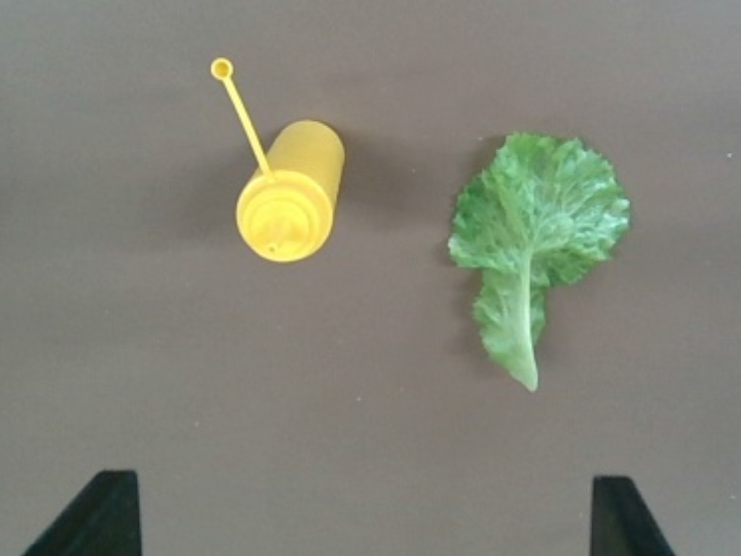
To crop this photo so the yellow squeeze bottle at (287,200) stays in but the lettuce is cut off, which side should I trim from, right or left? Right
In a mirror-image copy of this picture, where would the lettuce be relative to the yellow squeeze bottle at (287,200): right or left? Left
